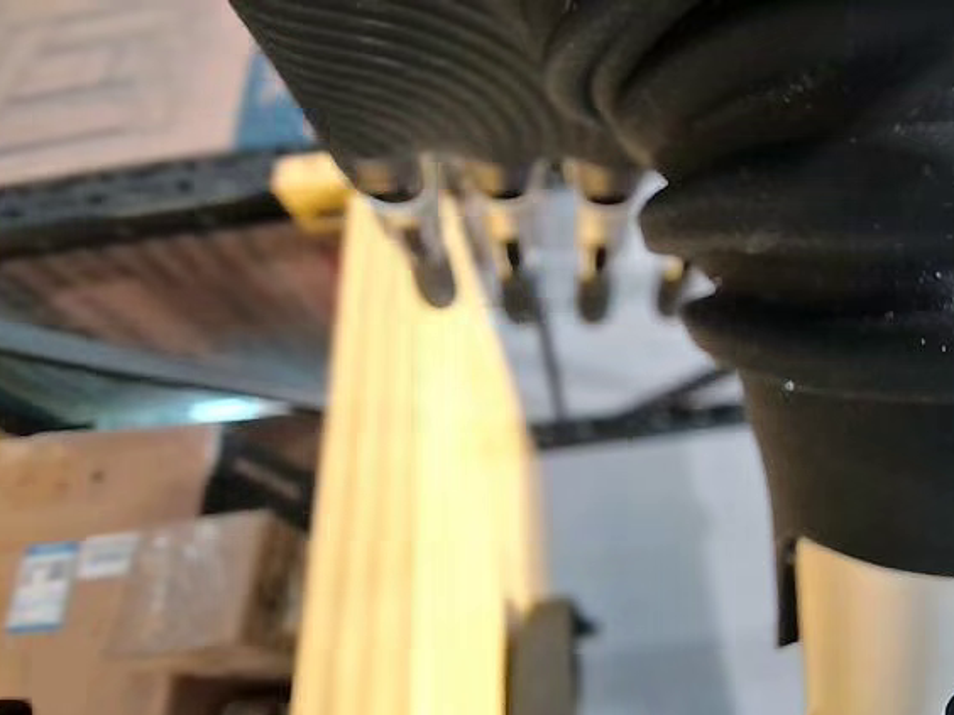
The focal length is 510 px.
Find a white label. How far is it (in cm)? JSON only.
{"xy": [43, 582], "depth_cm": 35.6}
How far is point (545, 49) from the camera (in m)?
0.07
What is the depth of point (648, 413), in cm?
67.6
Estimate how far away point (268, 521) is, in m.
0.34
